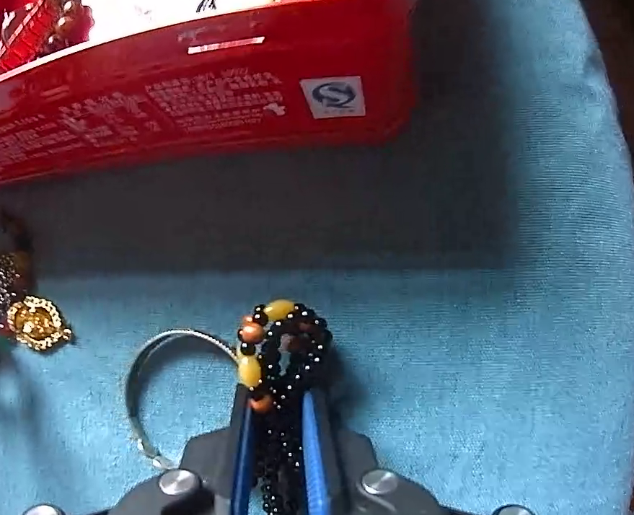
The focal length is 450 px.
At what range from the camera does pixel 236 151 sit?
0.475ft

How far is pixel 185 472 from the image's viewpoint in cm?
7.4

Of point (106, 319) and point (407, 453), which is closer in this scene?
point (407, 453)

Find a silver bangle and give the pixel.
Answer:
(133,387)

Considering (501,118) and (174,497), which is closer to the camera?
(174,497)

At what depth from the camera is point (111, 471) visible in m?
0.133

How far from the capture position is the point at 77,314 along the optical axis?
0.485 feet

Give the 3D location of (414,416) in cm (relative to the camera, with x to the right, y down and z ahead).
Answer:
(2.9, 4.5, 12.0)

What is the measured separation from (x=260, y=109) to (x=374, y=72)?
3.5cm

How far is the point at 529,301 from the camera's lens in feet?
0.395

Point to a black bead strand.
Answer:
(291, 353)

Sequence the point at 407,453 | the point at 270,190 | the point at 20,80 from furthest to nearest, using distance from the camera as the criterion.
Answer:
the point at 270,190, the point at 407,453, the point at 20,80

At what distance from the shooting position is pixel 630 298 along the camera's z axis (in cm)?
11.5

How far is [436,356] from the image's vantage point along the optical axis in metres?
0.123

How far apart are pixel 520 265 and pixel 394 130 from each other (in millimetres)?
56

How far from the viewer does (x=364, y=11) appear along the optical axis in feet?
0.259

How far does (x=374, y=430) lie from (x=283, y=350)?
0.036 meters

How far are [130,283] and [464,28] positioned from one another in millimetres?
152

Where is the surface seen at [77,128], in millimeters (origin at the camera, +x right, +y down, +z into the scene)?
(-75, -43, 122)
